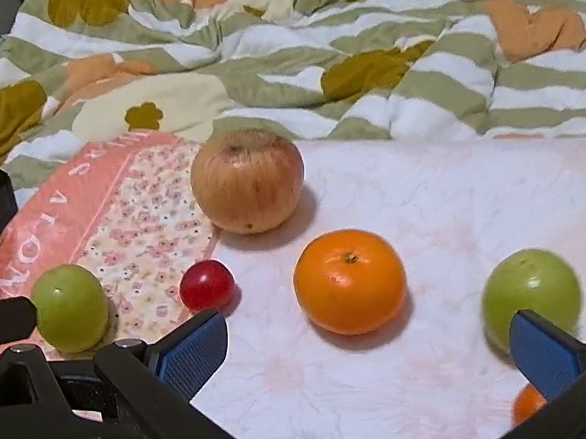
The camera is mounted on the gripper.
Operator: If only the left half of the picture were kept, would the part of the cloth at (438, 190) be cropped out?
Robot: yes
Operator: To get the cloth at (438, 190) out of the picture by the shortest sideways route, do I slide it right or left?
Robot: right
